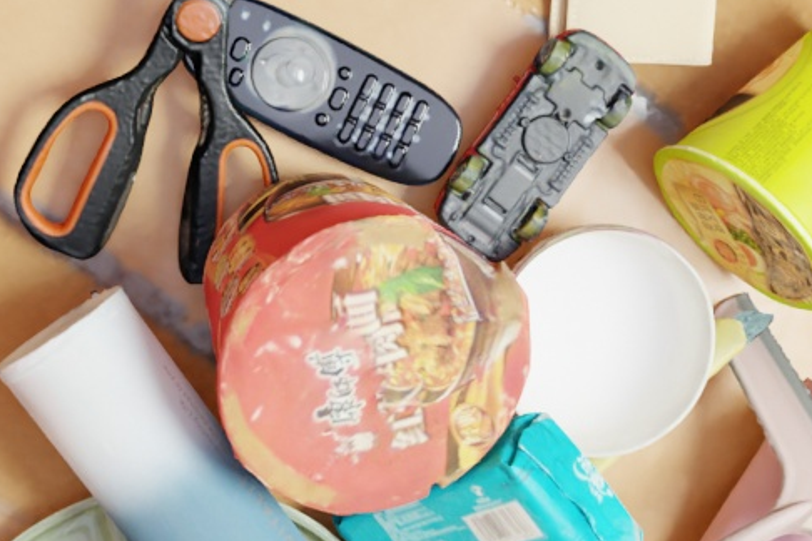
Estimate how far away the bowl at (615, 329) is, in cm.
75.8
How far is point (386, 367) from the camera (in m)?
0.633
